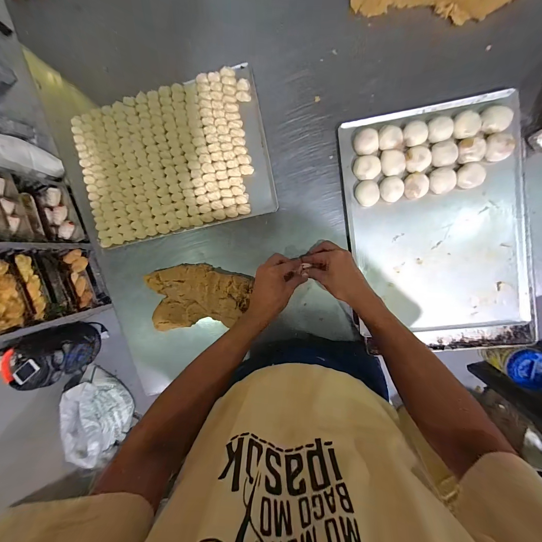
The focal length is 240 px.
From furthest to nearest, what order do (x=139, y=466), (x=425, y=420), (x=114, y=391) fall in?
(x=114, y=391) → (x=425, y=420) → (x=139, y=466)

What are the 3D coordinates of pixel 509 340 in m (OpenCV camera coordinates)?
(0.509, 0.149, 0.521)

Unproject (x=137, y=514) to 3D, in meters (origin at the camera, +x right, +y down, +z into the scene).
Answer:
(-0.129, 0.234, 0.236)

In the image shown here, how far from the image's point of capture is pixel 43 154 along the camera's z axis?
1635mm

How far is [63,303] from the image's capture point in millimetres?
1345

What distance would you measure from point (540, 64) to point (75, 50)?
3.548 ft

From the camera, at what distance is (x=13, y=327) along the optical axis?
1.07 m

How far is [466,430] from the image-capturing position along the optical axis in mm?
318

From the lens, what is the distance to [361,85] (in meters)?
0.54

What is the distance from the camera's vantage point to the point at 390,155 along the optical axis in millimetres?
503

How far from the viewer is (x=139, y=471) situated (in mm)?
309

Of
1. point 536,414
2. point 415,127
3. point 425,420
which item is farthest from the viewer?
point 536,414

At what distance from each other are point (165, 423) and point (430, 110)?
0.75 meters

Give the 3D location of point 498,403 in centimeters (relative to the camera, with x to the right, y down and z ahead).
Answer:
(114.5, 66.8, 123.4)

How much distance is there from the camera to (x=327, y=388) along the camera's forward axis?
34.6 cm

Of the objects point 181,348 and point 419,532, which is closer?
point 419,532

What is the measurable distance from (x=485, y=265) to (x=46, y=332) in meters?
1.91

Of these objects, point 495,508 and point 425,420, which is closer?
point 495,508

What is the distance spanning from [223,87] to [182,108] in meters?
0.11

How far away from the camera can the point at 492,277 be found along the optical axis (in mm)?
519

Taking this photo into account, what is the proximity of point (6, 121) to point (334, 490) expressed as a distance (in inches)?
111.70

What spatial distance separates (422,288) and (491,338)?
0.18m

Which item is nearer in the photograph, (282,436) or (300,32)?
(282,436)
